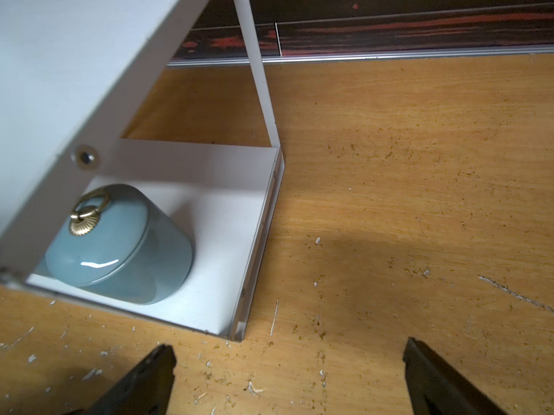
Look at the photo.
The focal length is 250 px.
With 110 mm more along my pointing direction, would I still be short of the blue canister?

no

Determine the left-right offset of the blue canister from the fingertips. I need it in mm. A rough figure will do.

112 mm left

